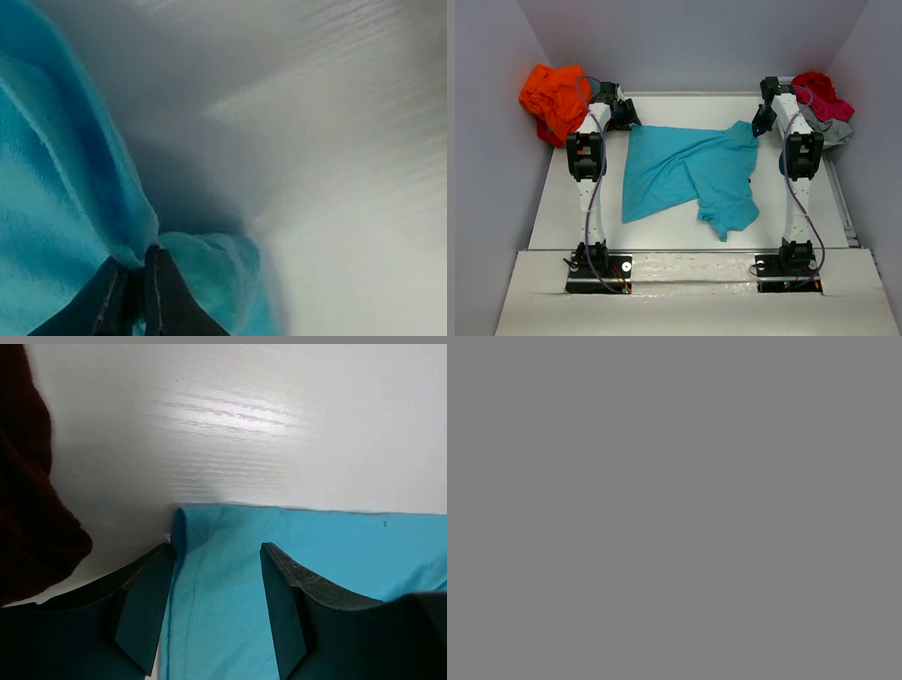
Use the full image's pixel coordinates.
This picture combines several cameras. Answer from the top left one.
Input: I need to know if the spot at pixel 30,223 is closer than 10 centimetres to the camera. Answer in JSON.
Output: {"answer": false}
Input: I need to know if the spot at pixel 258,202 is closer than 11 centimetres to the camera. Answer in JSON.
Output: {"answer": false}
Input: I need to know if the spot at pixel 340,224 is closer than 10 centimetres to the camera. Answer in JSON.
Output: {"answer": false}
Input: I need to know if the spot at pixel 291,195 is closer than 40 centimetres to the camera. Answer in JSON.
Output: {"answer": true}
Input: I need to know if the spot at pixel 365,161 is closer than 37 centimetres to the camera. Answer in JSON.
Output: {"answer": true}
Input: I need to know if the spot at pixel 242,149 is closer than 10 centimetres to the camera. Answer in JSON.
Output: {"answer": false}
